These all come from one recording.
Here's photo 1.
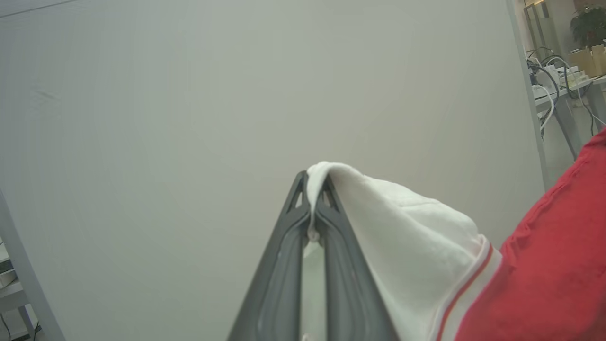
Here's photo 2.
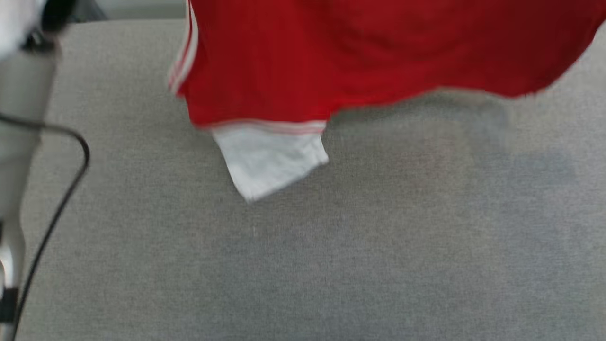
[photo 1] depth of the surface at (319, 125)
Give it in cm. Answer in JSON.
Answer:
{"estimate_cm": 46.4}
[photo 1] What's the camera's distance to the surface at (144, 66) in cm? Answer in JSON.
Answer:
{"estimate_cm": 40.1}
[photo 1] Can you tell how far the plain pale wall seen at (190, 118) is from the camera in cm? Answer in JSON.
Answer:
{"estimate_cm": 41.8}
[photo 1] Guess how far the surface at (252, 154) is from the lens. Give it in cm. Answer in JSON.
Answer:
{"estimate_cm": 44.2}
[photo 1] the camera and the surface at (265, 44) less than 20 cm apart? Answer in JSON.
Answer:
{"estimate": false}
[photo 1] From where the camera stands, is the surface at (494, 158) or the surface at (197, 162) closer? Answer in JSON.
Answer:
{"estimate": "surface at (197, 162)"}
